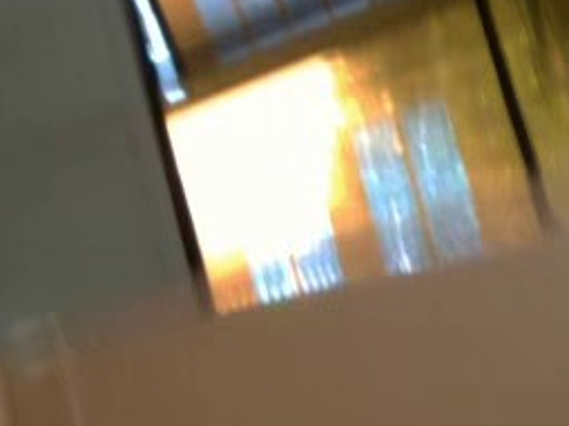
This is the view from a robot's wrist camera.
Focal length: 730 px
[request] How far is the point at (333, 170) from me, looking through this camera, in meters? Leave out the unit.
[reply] 2.414
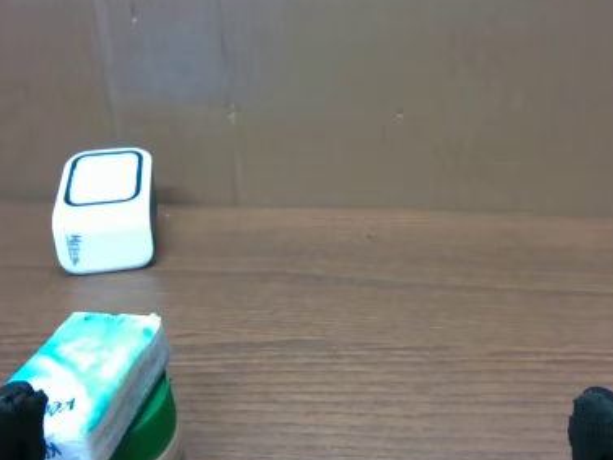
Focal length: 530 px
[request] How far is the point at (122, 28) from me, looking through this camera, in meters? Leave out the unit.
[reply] 0.586
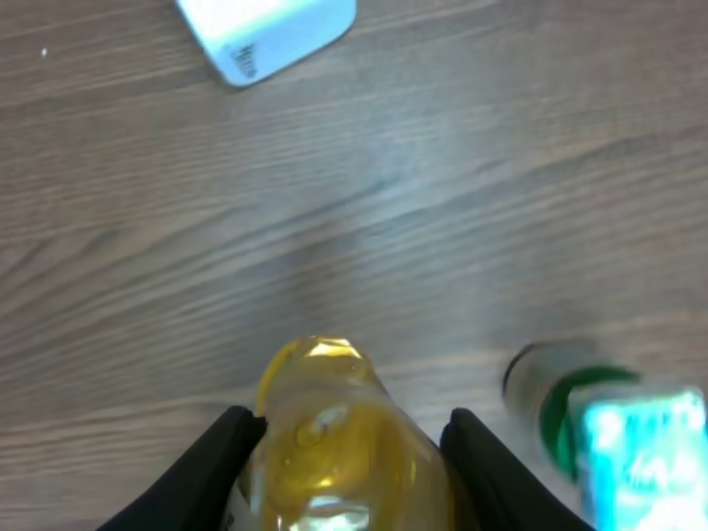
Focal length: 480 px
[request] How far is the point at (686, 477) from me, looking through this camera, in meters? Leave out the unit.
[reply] 0.212
